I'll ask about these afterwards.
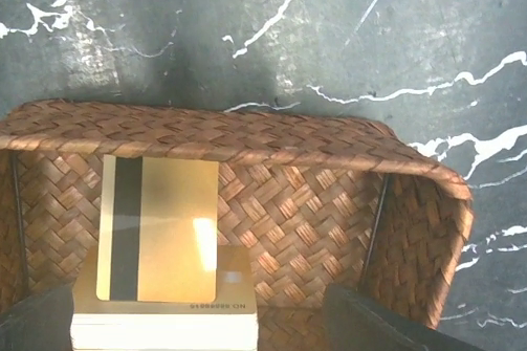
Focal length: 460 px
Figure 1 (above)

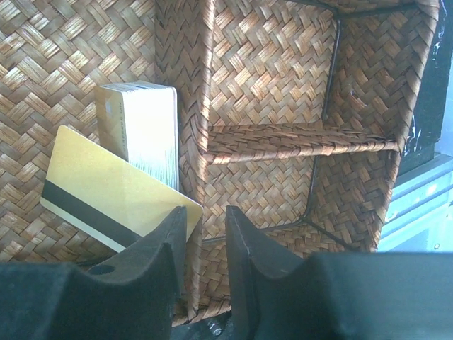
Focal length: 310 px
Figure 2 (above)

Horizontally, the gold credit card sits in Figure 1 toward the left.
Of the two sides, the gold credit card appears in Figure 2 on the left.
